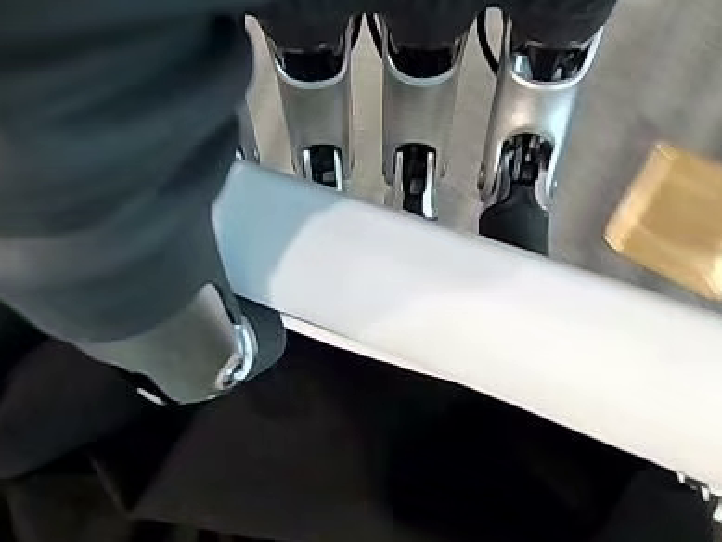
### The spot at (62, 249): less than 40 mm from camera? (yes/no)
No

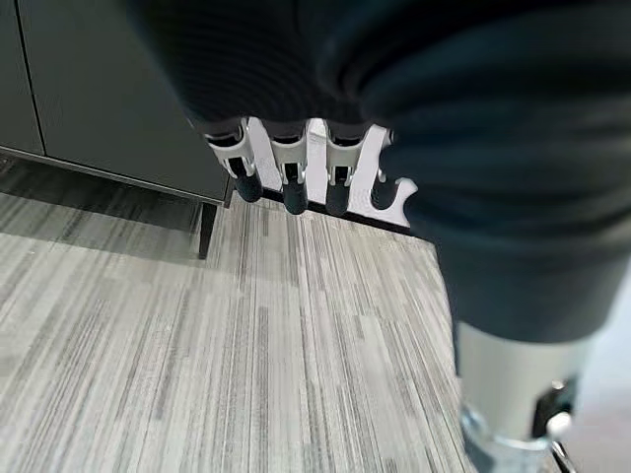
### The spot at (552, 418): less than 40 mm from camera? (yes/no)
No

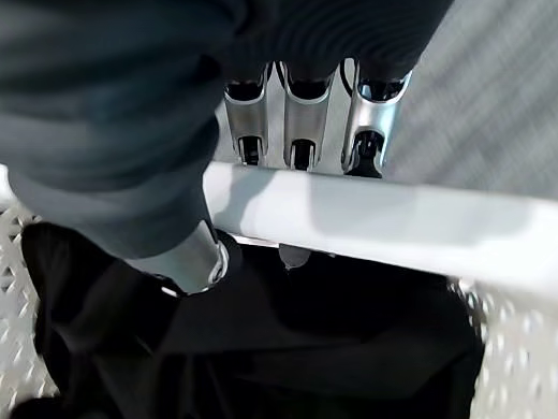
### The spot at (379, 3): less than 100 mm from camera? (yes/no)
Yes

